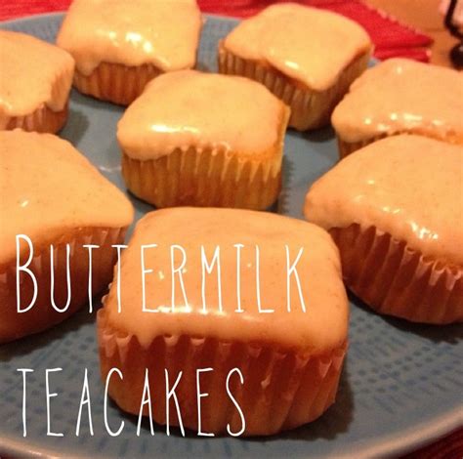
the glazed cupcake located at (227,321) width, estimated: 2.4in.
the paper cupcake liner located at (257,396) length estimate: 2.3in.
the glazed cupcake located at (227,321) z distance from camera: 9.9in.
